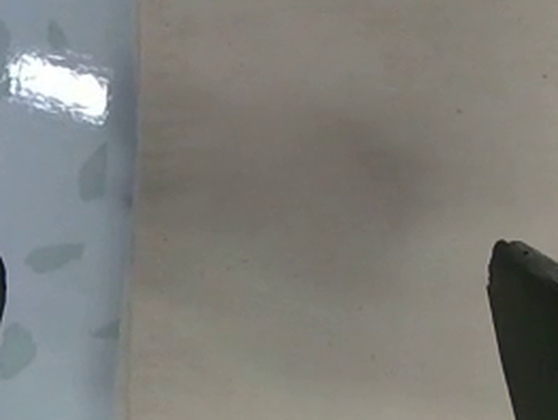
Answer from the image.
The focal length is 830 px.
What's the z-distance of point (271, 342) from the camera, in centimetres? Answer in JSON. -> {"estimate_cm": 21.2}
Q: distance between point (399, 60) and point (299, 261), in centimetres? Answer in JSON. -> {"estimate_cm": 5.4}
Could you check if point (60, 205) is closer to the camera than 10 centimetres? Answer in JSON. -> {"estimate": false}
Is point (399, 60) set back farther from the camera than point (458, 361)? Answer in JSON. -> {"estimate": false}
